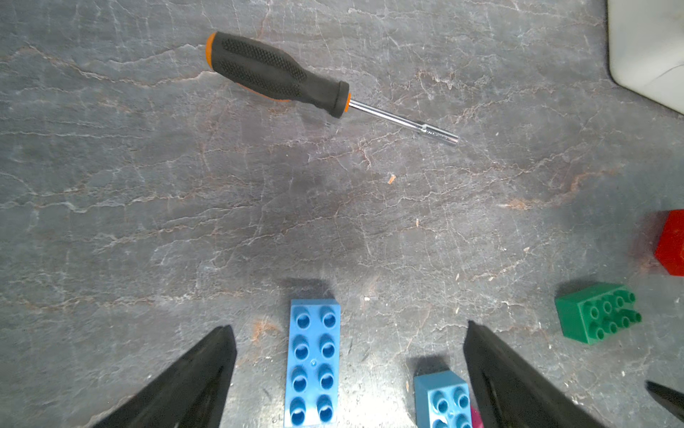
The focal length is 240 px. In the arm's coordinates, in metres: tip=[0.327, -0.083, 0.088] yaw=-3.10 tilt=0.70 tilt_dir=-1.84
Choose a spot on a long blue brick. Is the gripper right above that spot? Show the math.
Long blue brick: pixel (312, 362)
Spot straight below the gripper: (323, 313)
Gap right in the picture ≈ -0.006 m
Gap up in the picture ≈ -0.027 m
Picture right, in the arm's axes = (cos(yaw), sin(yaw)) = (cos(-3.10), sin(-3.10)) = (-0.999, -0.042)
Picture up, in the arm's axes = (-sin(yaw), cos(yaw)) = (0.042, -0.999)
Move = gap right × picture right + gap up × picture up = -0.006 × (-0.999, -0.042) + (-0.027) × (0.042, -0.999) = (0.005, 0.027) m
New position = tip + move = (0.327, -0.083) + (0.005, 0.027) = (0.332, -0.056) m
Distance to move = √(0.005² + 0.027²) = 0.027 m
Lined up (within 0.02 m)? 0.027 ≥ 0.02, so no
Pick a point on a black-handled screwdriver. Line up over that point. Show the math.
Black-handled screwdriver: pixel (276, 70)
Spot straight below the gripper: (323, 313)
Gap right in the picture ≈ -0.033 m
Gap up in the picture ≈ 0.143 m
Picture right, in the arm's axes = (cos(yaw), sin(yaw)) = (cos(-3.10), sin(-3.10)) = (-0.999, -0.042)
Picture up, in the arm's axes = (-sin(yaw), cos(yaw)) = (0.042, -0.999)
Move = gap right × picture right + gap up × picture up = -0.033 × (-0.999, -0.042) + 0.143 × (0.042, -0.999) = (0.039, -0.141) m
New position = tip + move = (0.327, -0.083) + (0.039, -0.141) = (0.366, -0.224) m
Distance to move = √(0.039² + (-0.141)²) = 0.146 m
Lined up before the move (within 0.02 m)? 0.146 ≥ 0.02, so no
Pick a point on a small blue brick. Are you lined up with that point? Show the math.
Small blue brick: pixel (442, 400)
Spot straight below the gripper: (323, 313)
Gap right in the picture ≈ 0.080 m
Gap up in the picture ≈ -0.055 m
Picture right, in the arm's axes = (cos(yaw), sin(yaw)) = (cos(-3.10), sin(-3.10)) = (-0.999, -0.042)
Picture up, in the arm's axes = (-sin(yaw), cos(yaw)) = (0.042, -0.999)
Move = gap right × picture right + gap up × picture up = 0.080 × (-0.999, -0.042) + (-0.055) × (0.042, -0.999) = (-0.082, 0.052) m
New position = tip + move = (0.327, -0.083) + (-0.082, 0.052) = (0.245, -0.031) m
Distance to move = √((-0.082)² + 0.052²) = 0.097 m
Lined up (within 0.02 m)? 0.097 ≥ 0.02, so no
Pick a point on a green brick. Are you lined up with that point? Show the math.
Green brick: pixel (599, 312)
Spot straight below the gripper: (323, 313)
Gap right in the picture ≈ 0.232 m
Gap up in the picture ≈ -0.013 m
Picture right, in the arm's axes = (cos(yaw), sin(yaw)) = (cos(-3.10), sin(-3.10)) = (-0.999, -0.042)
Picture up, in the arm's axes = (-sin(yaw), cos(yaw)) = (0.042, -0.999)
Move = gap right × picture right + gap up × picture up = 0.232 × (-0.999, -0.042) + (-0.013) × (0.042, -0.999) = (-0.232, 0.003) m
New position = tip + move = (0.327, -0.083) + (-0.232, 0.003) = (0.095, -0.080) m
Distance to move = √((-0.232)² + 0.003²) = 0.232 m
Lined up (within 0.02 m)? 0.232 ≥ 0.02, so no
